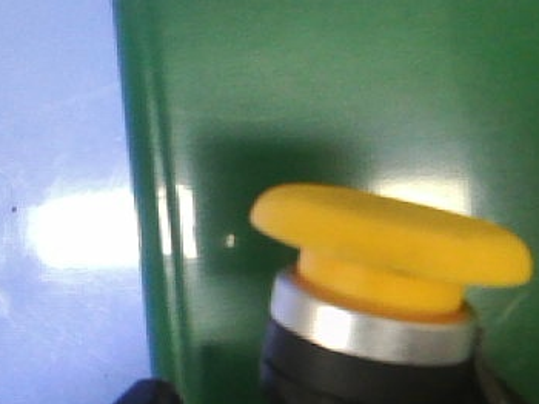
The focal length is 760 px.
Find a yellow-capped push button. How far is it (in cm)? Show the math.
Pixel: (382, 256)
Edges: (254, 226), (506, 285)
Size in pixels = sqrt((506 - 254)**2 + (285 - 226)**2) = 259 px
True size ~ 3.6 cm
Distance = focal length * true size / size in pixels = 760 * 3.6 / 259 = 10.6 cm
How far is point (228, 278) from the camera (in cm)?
14.0
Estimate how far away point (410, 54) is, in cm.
13.8
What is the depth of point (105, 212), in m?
0.171
